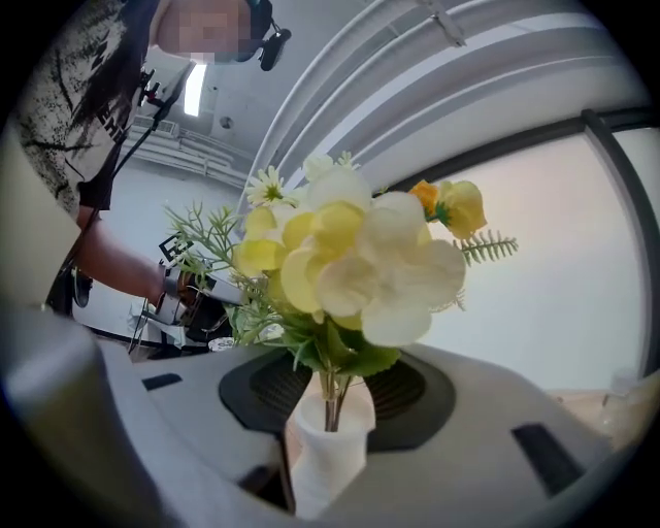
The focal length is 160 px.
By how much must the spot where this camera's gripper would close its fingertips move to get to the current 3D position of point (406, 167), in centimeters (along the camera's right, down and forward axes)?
(46.0, -62.0, 69.7)

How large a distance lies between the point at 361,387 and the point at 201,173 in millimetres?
3182

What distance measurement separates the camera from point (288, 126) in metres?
0.766

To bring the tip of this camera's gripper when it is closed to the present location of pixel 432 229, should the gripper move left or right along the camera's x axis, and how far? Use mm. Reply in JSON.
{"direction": "right", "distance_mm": 582}

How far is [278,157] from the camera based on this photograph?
1083 millimetres

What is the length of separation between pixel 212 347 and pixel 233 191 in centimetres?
238.4

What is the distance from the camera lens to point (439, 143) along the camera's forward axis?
1.939ft

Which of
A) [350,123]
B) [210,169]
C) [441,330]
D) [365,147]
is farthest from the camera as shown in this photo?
[210,169]

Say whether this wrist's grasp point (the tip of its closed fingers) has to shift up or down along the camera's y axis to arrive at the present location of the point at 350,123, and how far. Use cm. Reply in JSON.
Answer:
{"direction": "up", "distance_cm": 89.0}

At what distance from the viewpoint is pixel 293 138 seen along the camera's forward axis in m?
0.915

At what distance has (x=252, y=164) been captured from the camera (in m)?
2.217

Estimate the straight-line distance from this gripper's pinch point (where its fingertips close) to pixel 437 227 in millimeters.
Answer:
920

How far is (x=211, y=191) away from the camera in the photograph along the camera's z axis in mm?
2053

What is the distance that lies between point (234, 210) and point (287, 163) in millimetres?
1823

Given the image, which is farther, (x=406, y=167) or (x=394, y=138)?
(x=406, y=167)

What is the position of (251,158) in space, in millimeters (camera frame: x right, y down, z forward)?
(-1373, -1761, 2196)

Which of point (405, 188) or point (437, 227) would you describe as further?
point (405, 188)

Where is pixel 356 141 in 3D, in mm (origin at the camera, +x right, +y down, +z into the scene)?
(164, -801, 885)

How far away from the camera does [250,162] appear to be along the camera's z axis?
219.3cm

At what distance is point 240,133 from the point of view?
178.7 centimetres

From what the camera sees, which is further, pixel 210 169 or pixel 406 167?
pixel 210 169

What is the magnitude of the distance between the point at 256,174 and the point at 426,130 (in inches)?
50.82

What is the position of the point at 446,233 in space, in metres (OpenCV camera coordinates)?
(0.605, -0.148, 0.711)

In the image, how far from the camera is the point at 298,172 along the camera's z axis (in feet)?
3.844

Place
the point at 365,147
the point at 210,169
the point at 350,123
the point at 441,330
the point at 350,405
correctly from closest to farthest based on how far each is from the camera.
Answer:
the point at 350,405 → the point at 441,330 → the point at 350,123 → the point at 365,147 → the point at 210,169

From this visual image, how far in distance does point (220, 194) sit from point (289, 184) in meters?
1.735

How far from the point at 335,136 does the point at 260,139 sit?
1.896 metres
